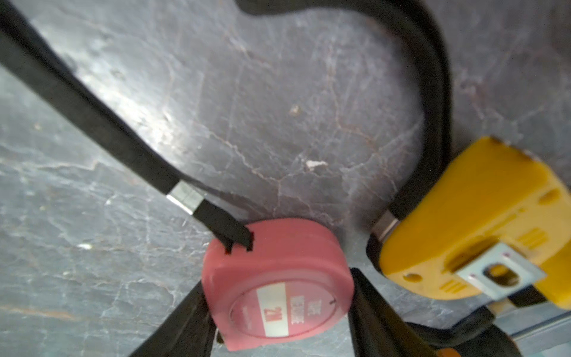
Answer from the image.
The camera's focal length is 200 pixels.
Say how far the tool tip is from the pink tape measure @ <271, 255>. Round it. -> Looks like 4 cm.
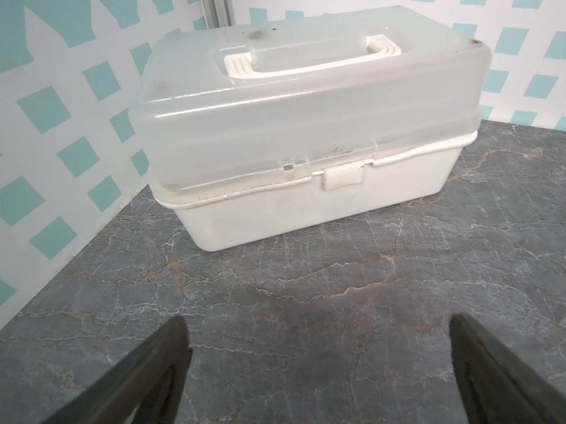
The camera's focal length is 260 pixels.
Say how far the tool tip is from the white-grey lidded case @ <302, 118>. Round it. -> Looks like 12 cm.
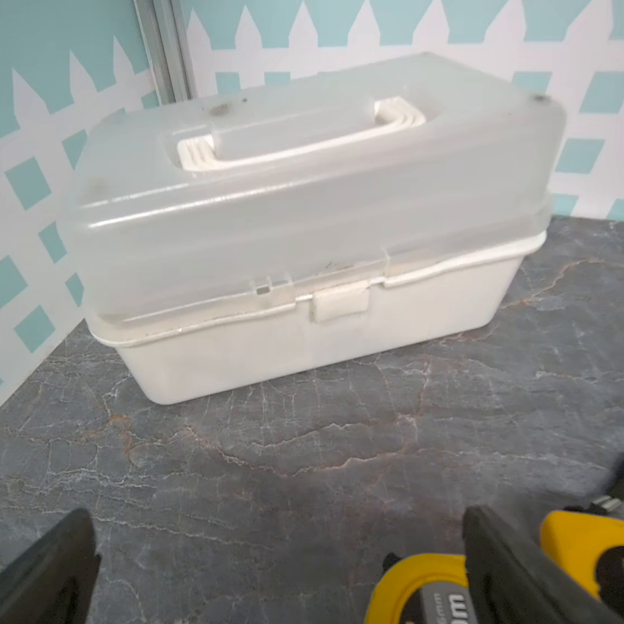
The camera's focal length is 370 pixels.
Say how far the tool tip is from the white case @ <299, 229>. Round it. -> Looks like 12 cm.
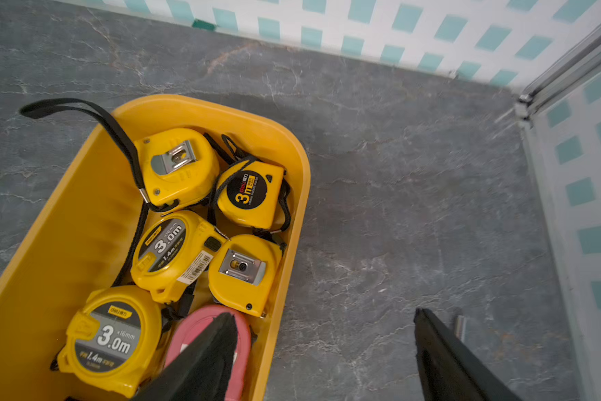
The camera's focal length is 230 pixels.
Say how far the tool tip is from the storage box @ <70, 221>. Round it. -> Looks like 20 cm.
